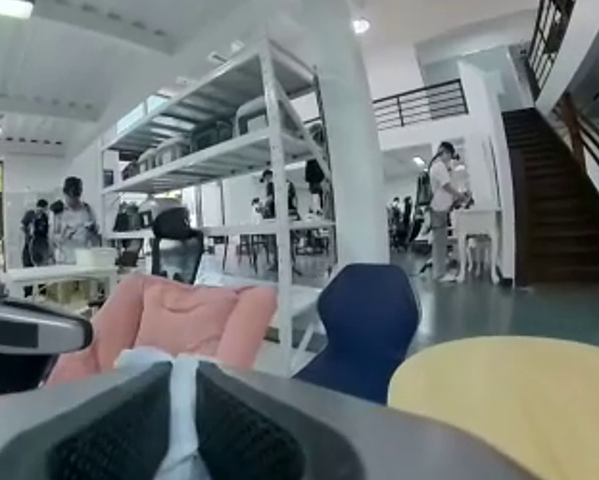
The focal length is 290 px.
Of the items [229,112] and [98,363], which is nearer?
[98,363]

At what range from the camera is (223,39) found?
208.4cm

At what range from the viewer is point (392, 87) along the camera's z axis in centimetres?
682.0

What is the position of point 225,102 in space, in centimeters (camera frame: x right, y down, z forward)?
(-42.8, -88.7, 172.0)

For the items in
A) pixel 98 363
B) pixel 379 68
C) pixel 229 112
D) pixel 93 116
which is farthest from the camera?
pixel 379 68

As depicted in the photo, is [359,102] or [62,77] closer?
[359,102]

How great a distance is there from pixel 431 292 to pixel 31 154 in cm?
621.6

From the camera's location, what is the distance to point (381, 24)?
6294 mm

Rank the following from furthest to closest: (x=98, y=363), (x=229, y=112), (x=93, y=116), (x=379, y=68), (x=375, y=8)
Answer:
1. (x=379, y=68)
2. (x=375, y=8)
3. (x=93, y=116)
4. (x=229, y=112)
5. (x=98, y=363)

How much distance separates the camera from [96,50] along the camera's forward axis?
2.006m

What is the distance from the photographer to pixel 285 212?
4.070 ft

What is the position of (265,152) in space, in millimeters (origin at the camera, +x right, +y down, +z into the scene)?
(-174, -497, 1634)

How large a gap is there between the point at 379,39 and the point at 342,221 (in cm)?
710.8

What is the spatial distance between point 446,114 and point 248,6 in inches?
235.06

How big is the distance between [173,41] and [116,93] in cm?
120.6

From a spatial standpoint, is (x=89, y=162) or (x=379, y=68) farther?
(x=379, y=68)

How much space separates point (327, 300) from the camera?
54.86 inches

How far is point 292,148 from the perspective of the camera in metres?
1.622

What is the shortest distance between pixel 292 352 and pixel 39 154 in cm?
535.9

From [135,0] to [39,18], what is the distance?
2.546 ft

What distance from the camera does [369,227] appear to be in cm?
153.3

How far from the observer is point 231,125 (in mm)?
1542

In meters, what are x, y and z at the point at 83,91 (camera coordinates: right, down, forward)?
(-2.508, -1.889, 2.606)
